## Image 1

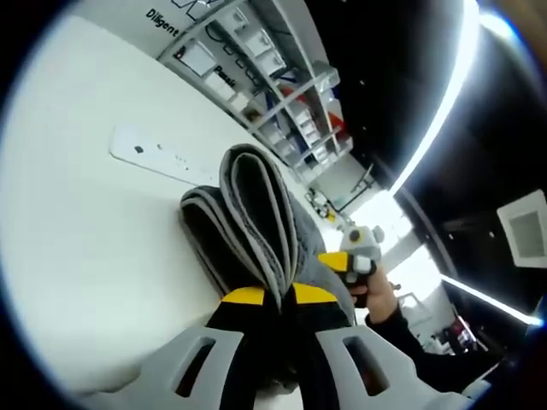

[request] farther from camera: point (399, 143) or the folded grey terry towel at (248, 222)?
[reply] Point (399, 143)
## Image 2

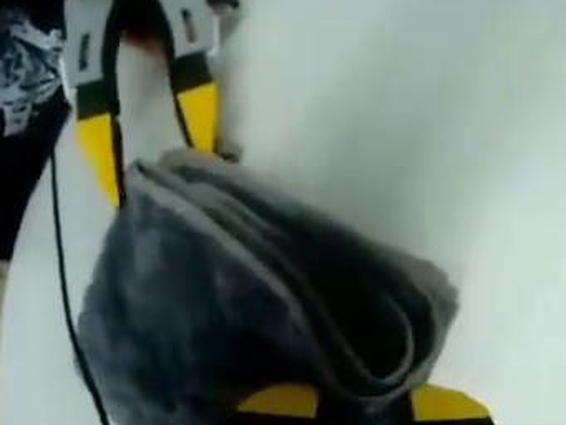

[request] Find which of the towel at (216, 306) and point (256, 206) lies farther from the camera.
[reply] Point (256, 206)
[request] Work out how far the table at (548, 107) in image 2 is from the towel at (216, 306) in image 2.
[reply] 8.2 inches
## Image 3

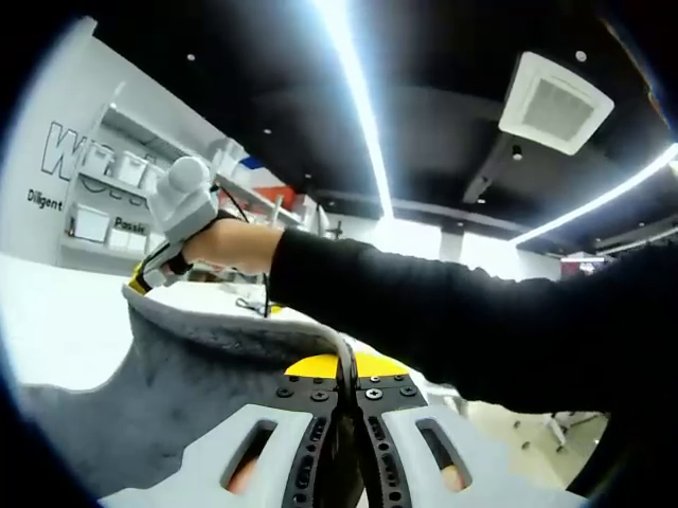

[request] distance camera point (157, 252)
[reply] 7.6 inches
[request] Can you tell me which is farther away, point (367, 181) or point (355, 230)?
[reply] Point (355, 230)
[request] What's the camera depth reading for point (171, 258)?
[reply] 7.6 inches
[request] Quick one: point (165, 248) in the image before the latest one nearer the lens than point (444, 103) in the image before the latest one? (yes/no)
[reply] Yes
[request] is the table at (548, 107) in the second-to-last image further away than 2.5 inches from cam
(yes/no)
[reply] Yes
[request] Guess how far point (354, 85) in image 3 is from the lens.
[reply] 61.2 inches
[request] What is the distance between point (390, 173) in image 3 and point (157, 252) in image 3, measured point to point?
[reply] 152.7 inches
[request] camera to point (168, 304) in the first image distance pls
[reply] 3.2 inches
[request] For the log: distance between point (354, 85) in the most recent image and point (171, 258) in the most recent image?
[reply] 79.9 inches
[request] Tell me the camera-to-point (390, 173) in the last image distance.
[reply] 144.1 inches
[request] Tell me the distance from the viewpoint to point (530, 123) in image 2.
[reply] 6.2 inches
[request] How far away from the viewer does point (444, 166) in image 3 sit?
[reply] 117.0 inches
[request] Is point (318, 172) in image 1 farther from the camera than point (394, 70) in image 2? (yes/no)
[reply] Yes
